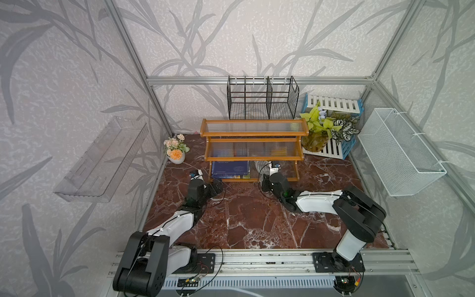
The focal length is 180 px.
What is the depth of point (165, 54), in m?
0.87
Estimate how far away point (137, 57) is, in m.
0.86
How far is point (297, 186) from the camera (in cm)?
98.4
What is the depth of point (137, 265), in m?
0.43
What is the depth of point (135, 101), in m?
0.91
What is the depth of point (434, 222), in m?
0.68
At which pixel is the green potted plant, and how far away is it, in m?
(320, 129), 0.928 m
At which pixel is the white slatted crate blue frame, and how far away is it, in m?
(333, 106), 0.987 m
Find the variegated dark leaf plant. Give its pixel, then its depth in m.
(347, 122), 0.913 m
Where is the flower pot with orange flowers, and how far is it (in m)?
(176, 150), 0.993 m
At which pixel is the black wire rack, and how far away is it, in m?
(249, 97), 1.063 m
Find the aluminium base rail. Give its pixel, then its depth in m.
(390, 260), 0.771 m
